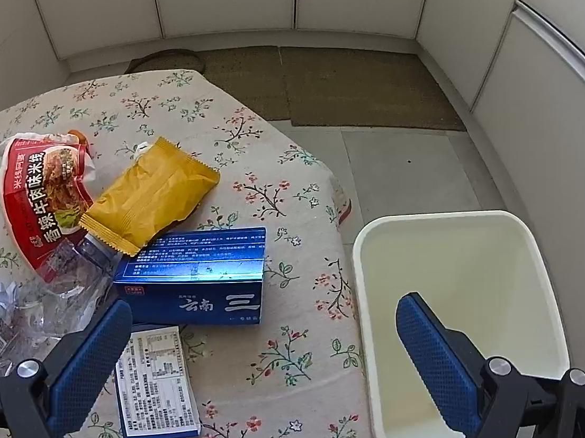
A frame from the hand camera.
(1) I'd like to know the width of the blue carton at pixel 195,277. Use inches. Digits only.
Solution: 2.7
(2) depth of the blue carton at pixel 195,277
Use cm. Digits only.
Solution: 20.7
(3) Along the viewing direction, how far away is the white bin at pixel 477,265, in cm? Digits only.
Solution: 34.5
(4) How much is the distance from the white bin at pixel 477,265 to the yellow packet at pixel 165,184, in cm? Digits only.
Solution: 37.4
